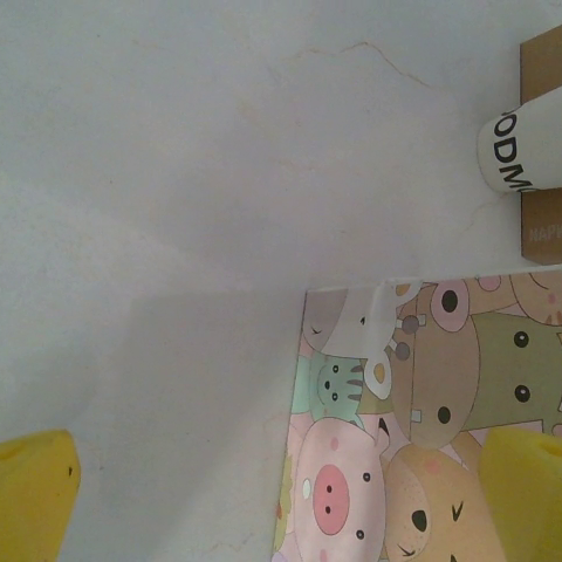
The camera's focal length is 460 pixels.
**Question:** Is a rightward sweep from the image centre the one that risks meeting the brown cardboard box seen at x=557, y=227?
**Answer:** yes

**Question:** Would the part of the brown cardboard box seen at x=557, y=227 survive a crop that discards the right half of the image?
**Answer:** no

